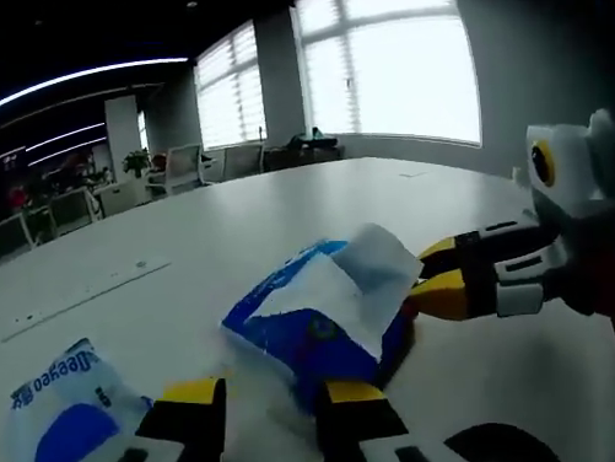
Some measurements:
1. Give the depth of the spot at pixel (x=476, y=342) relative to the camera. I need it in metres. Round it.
~0.17 metres
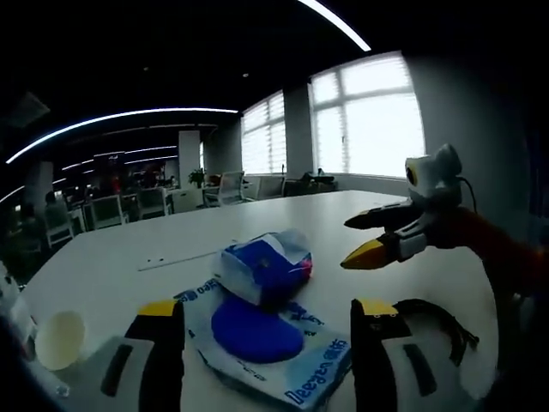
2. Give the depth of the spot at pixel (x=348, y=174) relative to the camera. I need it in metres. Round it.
~2.18 metres
